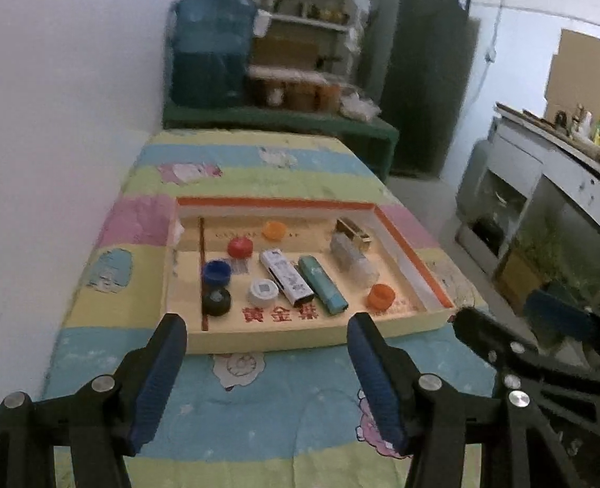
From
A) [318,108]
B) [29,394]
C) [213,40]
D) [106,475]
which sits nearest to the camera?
[106,475]

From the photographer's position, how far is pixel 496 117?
151.7cm

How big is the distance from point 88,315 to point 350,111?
3.425 ft

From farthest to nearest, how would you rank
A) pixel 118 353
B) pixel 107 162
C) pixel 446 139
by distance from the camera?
pixel 446 139
pixel 107 162
pixel 118 353

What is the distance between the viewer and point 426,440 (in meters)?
0.059

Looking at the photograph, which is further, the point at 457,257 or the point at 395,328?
the point at 457,257

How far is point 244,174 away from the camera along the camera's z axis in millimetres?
575

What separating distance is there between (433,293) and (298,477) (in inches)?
10.17

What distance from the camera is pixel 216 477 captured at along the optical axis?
178 mm

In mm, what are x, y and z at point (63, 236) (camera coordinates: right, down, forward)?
(-232, -6, 257)

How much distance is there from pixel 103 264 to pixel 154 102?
55.1cm

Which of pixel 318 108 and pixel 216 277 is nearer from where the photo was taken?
pixel 216 277

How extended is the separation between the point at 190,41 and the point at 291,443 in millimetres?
1018

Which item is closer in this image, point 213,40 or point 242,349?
point 242,349

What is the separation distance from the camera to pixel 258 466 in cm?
19.2

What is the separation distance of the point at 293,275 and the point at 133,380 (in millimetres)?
277

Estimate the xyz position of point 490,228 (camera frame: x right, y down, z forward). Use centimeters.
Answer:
(97.1, -6.9, 143.7)

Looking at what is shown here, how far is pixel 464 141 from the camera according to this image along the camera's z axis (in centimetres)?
211.8

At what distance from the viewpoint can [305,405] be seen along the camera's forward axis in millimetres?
242

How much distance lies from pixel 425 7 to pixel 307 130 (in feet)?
4.853

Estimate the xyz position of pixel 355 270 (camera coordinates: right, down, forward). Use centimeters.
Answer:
(6.6, 3.1, 38.1)

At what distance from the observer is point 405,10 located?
1.560 metres

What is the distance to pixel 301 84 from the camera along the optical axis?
3.296 ft
